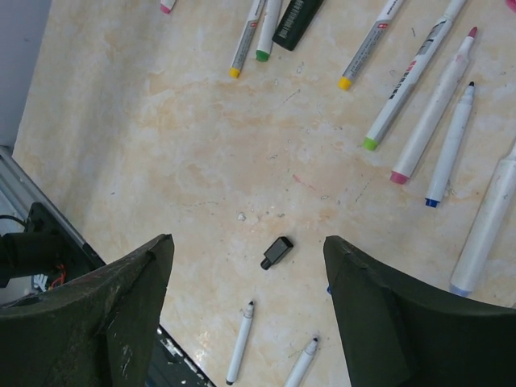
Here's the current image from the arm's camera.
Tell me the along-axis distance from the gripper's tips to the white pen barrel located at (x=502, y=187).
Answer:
Approximately 4.7cm.
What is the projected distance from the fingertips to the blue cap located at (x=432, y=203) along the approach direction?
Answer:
I'd say 5.3cm.
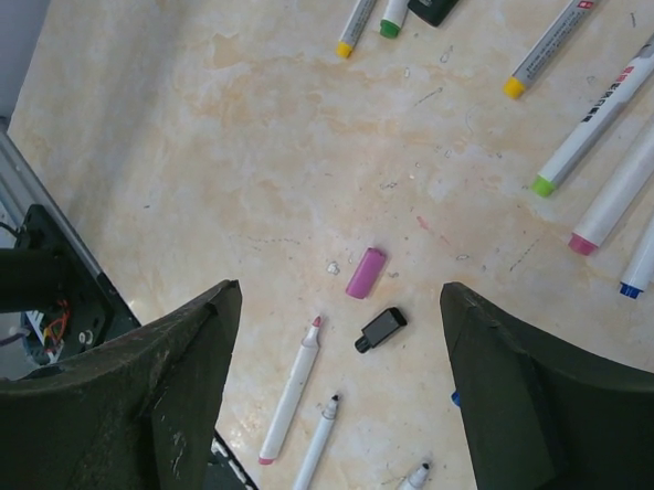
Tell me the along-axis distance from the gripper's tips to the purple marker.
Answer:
Approximately 6.9cm.
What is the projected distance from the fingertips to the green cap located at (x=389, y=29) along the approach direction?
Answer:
I'd say 18.0cm.
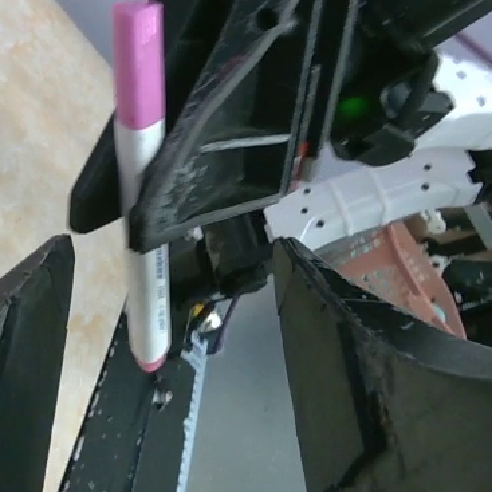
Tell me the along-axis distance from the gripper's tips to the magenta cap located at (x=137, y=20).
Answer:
Approximately 2.6cm.
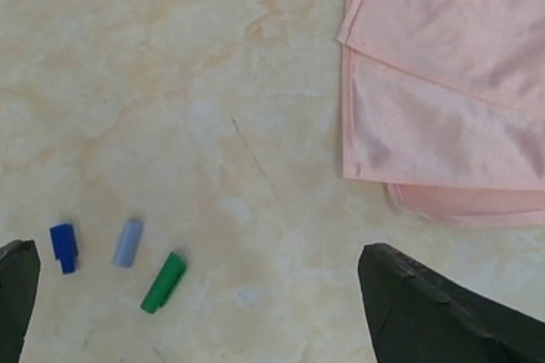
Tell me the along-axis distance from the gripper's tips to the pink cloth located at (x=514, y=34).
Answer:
Approximately 23.1cm.
